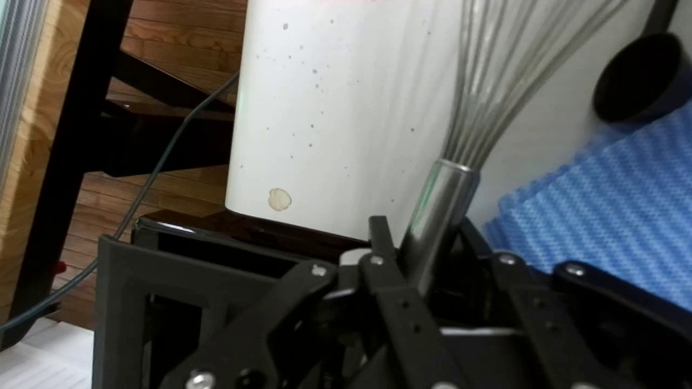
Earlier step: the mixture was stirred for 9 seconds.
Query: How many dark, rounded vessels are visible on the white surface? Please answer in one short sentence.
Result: There is one dark, rounded vessel on the white surface.
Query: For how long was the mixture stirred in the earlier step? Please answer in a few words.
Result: 9 seconds
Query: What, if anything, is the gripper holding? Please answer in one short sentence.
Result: The gripper is holding a metal whisk by its handle.
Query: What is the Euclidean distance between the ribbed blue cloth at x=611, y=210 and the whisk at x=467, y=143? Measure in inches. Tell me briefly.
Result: About 2 inches apart.
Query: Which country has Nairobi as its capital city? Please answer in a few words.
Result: Kenya
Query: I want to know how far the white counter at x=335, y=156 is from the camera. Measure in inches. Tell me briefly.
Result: 8 inches from the camera.
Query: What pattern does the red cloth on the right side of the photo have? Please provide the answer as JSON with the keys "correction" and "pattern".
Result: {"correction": "The cloth is blue, not red.", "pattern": "wavy stripes"}
